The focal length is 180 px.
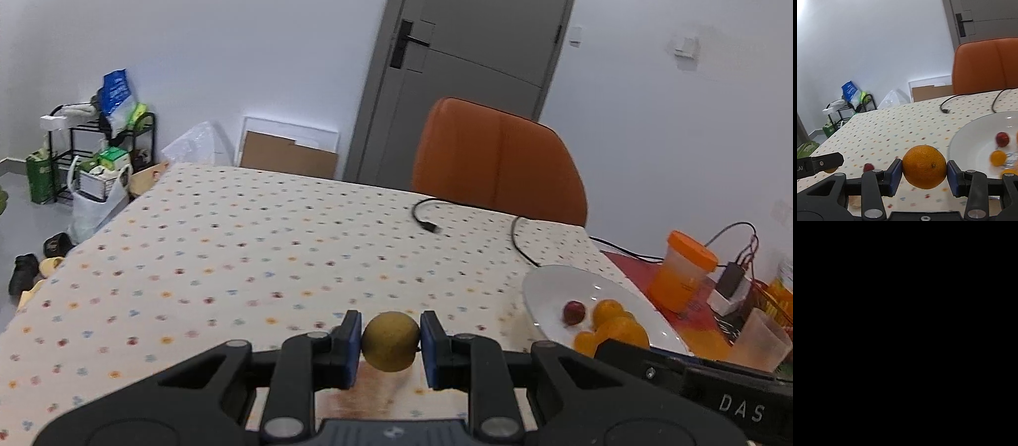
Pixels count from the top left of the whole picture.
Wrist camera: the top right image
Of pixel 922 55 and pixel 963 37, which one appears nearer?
pixel 963 37

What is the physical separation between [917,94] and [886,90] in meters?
0.392

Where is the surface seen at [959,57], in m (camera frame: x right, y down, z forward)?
(0.192, -0.205, 0.629)

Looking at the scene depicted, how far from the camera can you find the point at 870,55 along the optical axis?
187.7cm

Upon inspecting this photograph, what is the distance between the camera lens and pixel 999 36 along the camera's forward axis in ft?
4.558

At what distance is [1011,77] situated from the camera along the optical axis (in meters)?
0.628

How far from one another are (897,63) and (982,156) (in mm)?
1688

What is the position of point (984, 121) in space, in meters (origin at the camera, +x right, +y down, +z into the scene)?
(0.141, 0.020, 0.303)

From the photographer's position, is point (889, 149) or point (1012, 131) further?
point (889, 149)

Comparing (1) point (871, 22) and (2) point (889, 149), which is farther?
(1) point (871, 22)

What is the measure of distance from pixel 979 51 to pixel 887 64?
1.360m

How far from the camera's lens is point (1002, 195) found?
0.238ft

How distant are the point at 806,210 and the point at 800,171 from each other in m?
0.098

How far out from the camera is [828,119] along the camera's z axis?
2181 millimetres

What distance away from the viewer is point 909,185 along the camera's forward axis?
26.1 centimetres

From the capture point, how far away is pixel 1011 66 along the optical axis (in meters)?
0.621

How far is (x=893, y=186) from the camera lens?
0.098 m

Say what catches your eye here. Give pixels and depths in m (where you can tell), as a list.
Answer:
- small orange fruit (997, 157): 0.224 m
- small red fruit (868, 167)
- white plate (970, 151): 0.268 m
